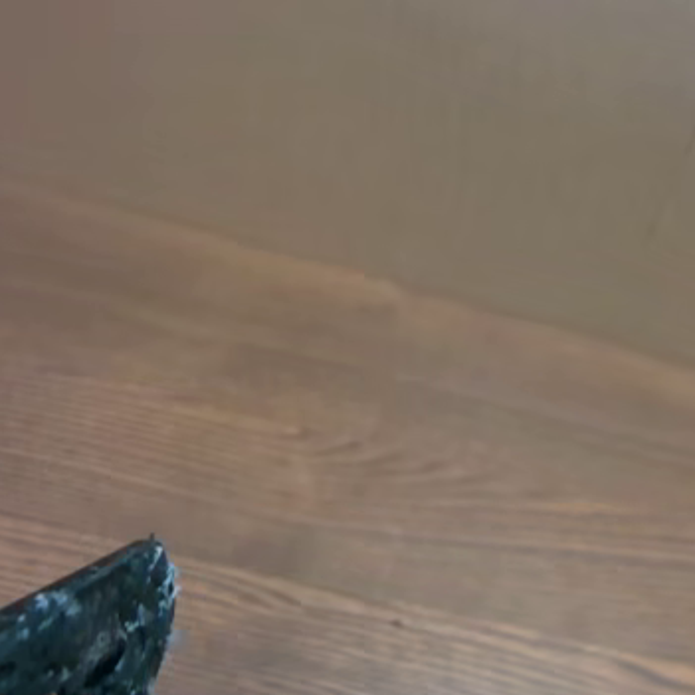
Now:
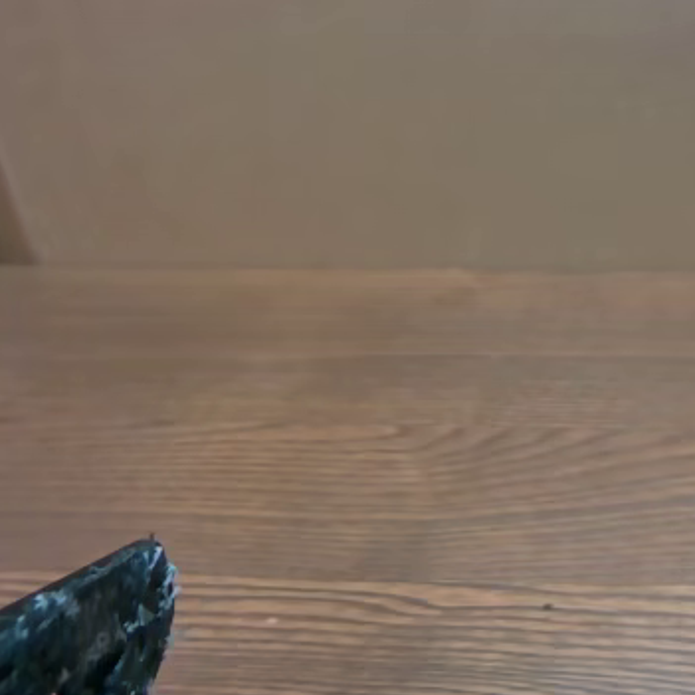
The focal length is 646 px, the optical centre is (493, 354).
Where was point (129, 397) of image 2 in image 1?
[40, 335]
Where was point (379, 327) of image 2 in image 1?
[300, 322]
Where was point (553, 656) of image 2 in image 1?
[391, 666]
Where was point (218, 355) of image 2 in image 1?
[138, 313]
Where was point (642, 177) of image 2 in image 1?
[571, 245]
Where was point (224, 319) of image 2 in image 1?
[150, 275]
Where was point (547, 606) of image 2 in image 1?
[396, 622]
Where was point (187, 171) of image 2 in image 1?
[145, 116]
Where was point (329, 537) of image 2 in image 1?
[216, 521]
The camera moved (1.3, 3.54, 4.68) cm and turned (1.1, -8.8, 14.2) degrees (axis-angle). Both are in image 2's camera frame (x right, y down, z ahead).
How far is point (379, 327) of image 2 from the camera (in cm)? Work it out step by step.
Same point in image 1: (300, 322)
Lens distortion: small
With the camera's turn undone = (300, 322) rotated by (-1.1, 8.8, -14.2) degrees = (403, 370)
Shift in y = 370 - 327 = 43 px
Pixels from centre = 370 - 354 = 16 px
Depth = (focal length * move down - pixels from centre * move ahead) / shift = (646 * 3.54 - 16 * 4.68) / 43 = (2286.84 - 74.88) / 43 = 2211.96 / 43 = 51.4 cm
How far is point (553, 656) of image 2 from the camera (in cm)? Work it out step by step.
Same point in image 1: (391, 666)
Lens distortion: small
With the camera's turn undone = (391, 666) rotated by (-1.1, 8.8, -14.2) degrees = (571, 684)
Shift in y = 684 - 656 = 28 px
Pixels from centre = 684 - 354 = 330 px
Depth = (focal length * move down - pixels from centre * move ahead) / shift = (646 * 3.54 - 330 * 4.68) / 28 = (2286.84 - 1544.4) / 28 = 742.44 / 28 = 26.5 cm
